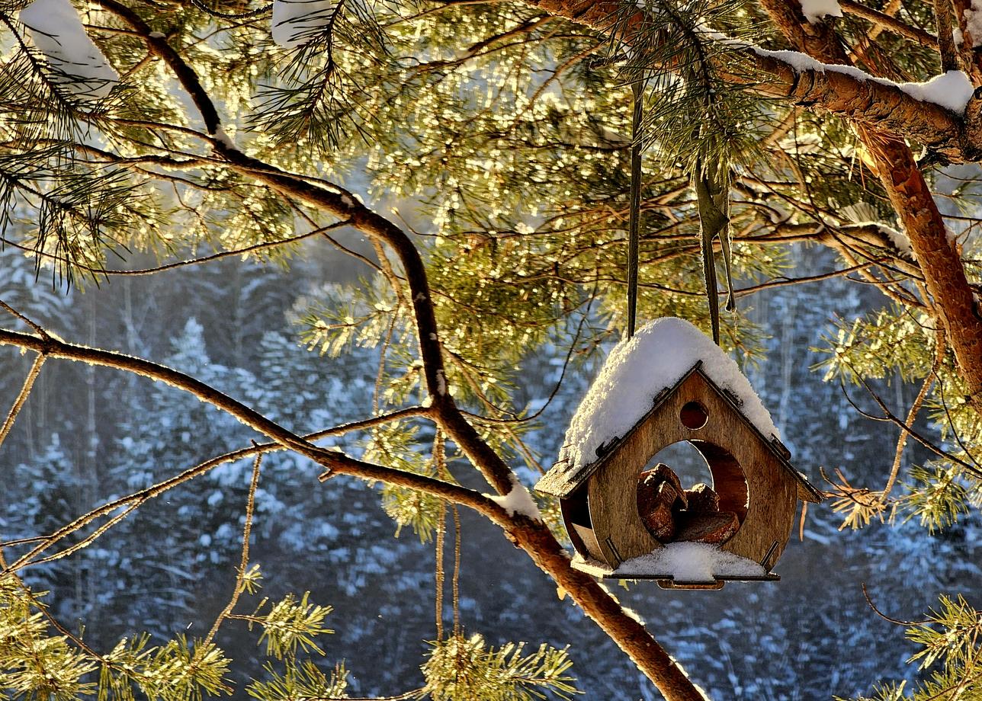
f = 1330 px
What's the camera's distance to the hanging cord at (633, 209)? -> 113.2 cm
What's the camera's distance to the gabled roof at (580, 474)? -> 113.3 cm
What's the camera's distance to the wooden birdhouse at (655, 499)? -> 122.4 cm
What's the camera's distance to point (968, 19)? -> 125.2 cm
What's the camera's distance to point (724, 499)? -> 126.3 cm
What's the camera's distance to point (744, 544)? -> 119.4 cm
